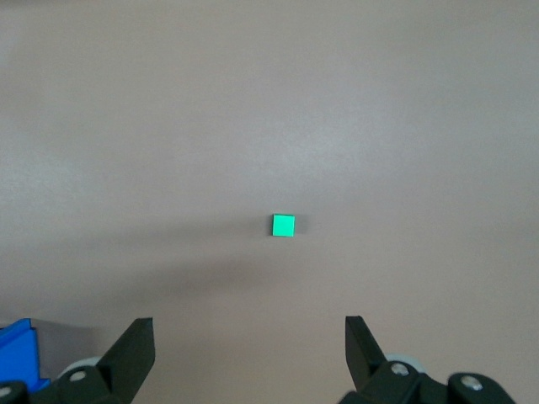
**Question:** Advance the TCP 70cm along its approach direction: would it remain short of the green cube? Return a boolean.
**Answer:** false

**Question:** How far left or right of the fingertips is the green cube? Tell me briefly.
**Answer:** Looks like 3.5cm to the right.

